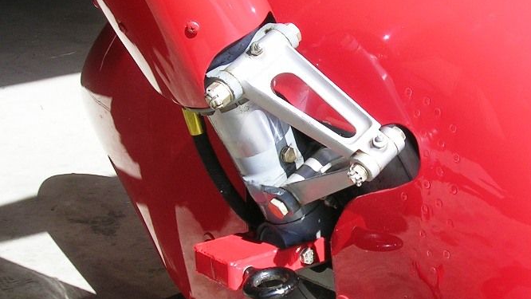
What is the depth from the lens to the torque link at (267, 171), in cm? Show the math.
Edge pixels: (254, 33), (375, 178)
Actual span across the view: about 18.0 cm
Span in pixels = sqrt((375 - 254)^2 + (178 - 33)^2) = 189 px
Focal length: about 1130 px
Distance = focal length * actual span / span in pixels = 1130 * 18.0 / 189 = 107.6 cm
